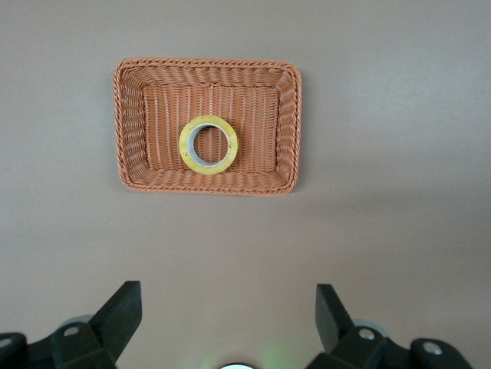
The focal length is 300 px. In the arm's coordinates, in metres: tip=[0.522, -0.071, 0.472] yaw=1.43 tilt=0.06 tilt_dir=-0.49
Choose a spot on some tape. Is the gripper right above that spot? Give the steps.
Tape: pixel (202, 167)
Where the gripper would land: (247, 189)
Gap right in the picture ≈ -0.085 m
Gap up in the picture ≈ 0.044 m
Picture right, in the arm's axes = (cos(yaw), sin(yaw)) = (cos(1.43), sin(1.43)) = (0.140, 0.990)
Picture up, in the arm's axes = (-sin(yaw), cos(yaw)) = (-0.990, 0.140)
Move = gap right × picture right + gap up × picture up = -0.085 × (0.140, 0.990) + 0.044 × (-0.990, 0.140) = (-0.055, -0.078) m
Goal = tip + move = (0.522, -0.071) + (-0.055, -0.078) = (0.467, -0.149) m
Length of the move = √((-0.055)² + (-0.078)²) = 0.095 m
Lined up (within 0.02 m)? 0.095 ≥ 0.02, so no
